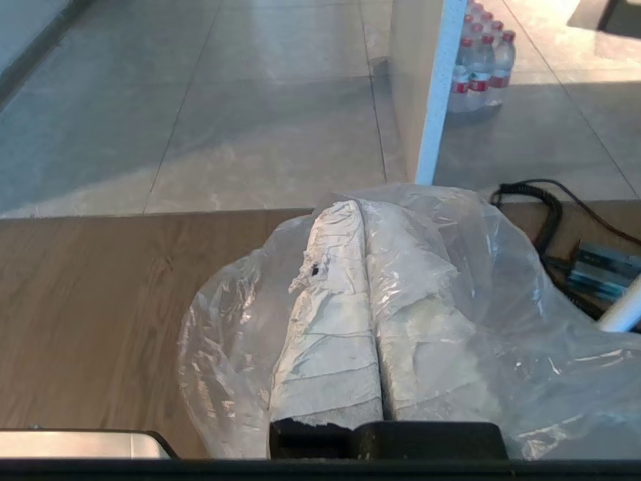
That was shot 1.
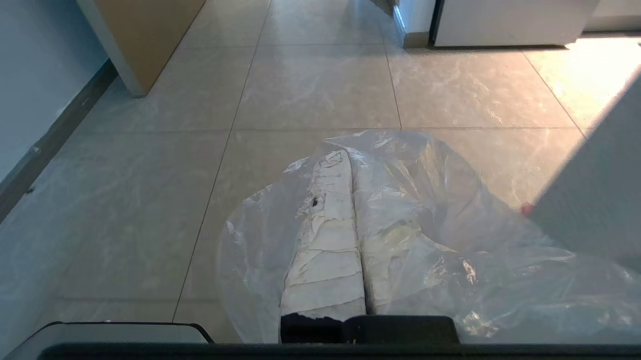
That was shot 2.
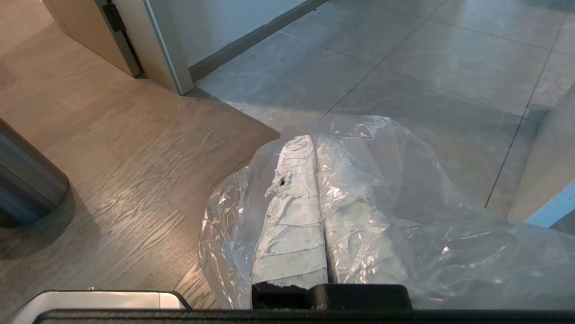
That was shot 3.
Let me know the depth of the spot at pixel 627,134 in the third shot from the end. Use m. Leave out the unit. 1.20
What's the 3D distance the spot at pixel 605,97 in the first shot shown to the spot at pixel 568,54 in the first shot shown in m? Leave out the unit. 0.27
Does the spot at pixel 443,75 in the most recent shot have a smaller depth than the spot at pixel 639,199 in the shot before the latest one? nope
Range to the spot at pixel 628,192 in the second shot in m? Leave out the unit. 0.30
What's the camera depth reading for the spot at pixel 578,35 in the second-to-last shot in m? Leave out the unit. 1.39
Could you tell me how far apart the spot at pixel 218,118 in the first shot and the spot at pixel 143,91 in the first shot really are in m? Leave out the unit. 0.33
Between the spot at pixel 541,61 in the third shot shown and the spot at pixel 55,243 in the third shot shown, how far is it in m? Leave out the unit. 2.03
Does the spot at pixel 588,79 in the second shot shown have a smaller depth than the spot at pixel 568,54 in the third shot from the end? yep
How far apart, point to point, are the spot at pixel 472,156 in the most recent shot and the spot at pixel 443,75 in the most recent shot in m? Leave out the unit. 0.48
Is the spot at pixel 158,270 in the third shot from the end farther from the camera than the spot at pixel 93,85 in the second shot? nope
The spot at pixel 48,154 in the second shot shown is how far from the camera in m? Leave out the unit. 1.08
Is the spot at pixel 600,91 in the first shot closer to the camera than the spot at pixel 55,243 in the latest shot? nope
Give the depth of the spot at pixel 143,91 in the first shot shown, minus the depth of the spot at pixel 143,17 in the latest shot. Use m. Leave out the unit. 0.42
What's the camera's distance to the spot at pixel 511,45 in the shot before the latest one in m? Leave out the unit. 1.44
